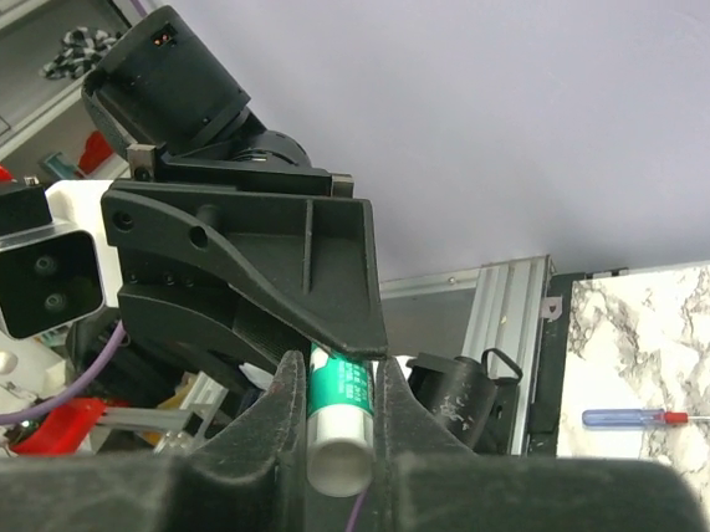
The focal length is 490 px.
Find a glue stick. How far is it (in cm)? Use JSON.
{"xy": [348, 376], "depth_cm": 13.2}
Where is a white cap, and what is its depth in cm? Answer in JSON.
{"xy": [340, 428], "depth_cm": 11.1}
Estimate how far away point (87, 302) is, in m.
0.216
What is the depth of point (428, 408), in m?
0.391
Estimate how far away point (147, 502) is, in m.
0.032
